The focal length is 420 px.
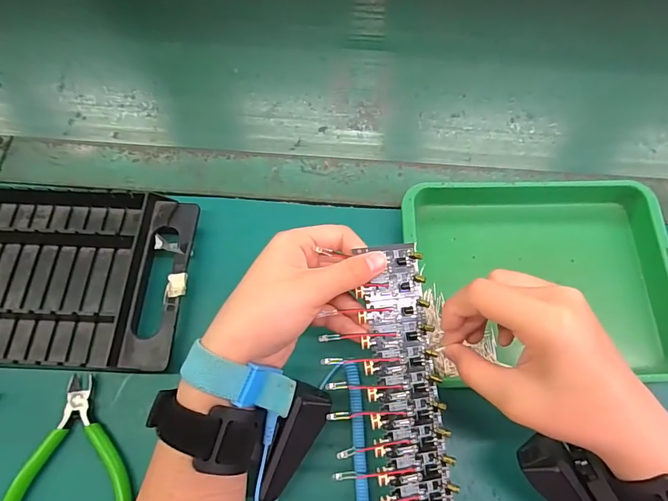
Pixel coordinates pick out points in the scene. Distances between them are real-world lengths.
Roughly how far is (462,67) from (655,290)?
0.292 metres

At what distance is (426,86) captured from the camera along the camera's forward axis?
1.441ft

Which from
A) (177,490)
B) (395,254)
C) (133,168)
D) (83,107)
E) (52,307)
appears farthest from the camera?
(83,107)

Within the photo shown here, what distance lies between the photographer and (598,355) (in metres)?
0.197

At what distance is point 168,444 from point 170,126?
29.8 cm

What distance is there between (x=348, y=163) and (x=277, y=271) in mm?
180

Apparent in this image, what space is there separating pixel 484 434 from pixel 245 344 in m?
0.191

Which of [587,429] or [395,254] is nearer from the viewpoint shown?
[587,429]

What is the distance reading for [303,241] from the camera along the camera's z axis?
0.864ft

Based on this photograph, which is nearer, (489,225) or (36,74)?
(489,225)

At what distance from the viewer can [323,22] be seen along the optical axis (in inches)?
18.81

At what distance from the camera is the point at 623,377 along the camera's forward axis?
0.204 meters

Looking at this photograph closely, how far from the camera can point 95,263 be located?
0.359m

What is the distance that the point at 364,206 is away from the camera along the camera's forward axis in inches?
14.69

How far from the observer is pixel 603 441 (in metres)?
0.194

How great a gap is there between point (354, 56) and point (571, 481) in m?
0.422

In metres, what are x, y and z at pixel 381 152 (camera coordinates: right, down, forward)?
(0.048, -0.094, 0.410)

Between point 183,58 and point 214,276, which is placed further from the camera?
point 183,58

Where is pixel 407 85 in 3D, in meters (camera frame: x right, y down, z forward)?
(0.078, -0.172, 0.440)

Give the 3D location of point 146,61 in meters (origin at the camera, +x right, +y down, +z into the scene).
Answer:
(-0.195, -0.198, 0.468)

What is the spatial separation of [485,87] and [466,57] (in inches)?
2.02

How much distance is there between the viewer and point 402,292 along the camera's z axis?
10.60 inches

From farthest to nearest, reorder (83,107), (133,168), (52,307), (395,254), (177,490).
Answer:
(83,107), (133,168), (52,307), (395,254), (177,490)
